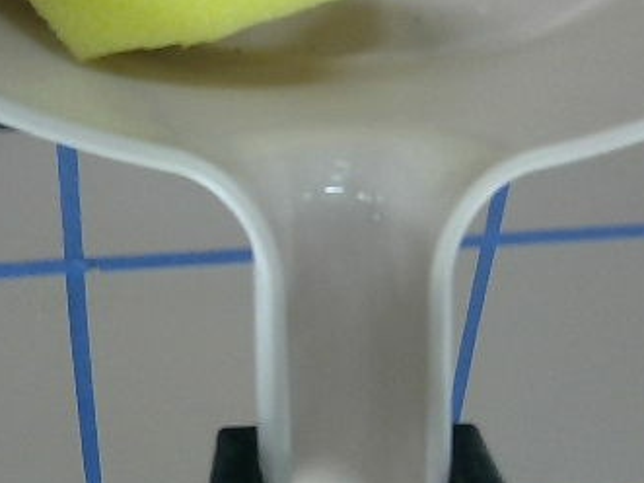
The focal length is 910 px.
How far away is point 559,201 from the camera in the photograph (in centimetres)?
54.7

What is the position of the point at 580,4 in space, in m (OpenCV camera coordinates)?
(0.054, -0.050, 0.195)

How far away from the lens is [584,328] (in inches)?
23.84

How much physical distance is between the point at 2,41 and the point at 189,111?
37mm

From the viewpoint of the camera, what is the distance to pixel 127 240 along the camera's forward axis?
0.48 meters

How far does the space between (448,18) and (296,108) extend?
46mm

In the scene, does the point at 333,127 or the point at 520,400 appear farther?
the point at 520,400

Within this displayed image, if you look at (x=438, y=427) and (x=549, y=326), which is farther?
(x=549, y=326)

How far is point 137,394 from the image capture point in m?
0.53

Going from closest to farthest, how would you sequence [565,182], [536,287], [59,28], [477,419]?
[59,28] → [565,182] → [536,287] → [477,419]

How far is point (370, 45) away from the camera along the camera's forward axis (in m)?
0.20

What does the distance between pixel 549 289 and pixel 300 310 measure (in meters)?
0.46

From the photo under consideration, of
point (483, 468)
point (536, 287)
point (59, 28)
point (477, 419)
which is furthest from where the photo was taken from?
point (477, 419)

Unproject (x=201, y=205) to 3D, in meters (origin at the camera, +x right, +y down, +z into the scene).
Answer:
(-0.064, -0.019, 0.481)

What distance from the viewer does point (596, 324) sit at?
0.61 m

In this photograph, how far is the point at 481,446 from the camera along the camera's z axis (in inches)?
5.82

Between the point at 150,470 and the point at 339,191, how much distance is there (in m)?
0.46

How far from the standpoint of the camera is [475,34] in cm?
19.7

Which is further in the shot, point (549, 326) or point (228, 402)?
point (549, 326)

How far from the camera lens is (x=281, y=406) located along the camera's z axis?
14.2cm

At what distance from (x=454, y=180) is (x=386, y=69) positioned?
56mm

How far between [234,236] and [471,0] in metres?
0.31

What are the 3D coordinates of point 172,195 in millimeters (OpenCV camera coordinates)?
(-78, -24, 475)
